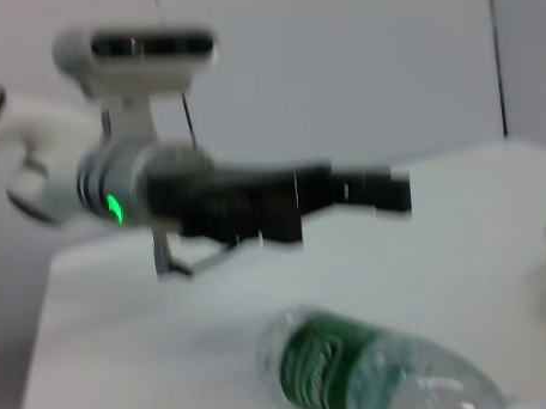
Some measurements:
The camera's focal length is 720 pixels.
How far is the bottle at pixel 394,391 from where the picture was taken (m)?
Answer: approx. 0.352 metres
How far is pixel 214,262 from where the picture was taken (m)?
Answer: approx. 0.718 metres
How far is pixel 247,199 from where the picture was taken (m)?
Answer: approx. 0.382 metres
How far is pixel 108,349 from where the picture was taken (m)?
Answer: approx. 0.580 metres
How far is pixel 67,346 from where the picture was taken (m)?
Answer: approx. 0.600 metres
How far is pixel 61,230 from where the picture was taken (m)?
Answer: approx. 0.871 metres
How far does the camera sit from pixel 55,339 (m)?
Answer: approx. 0.622 metres
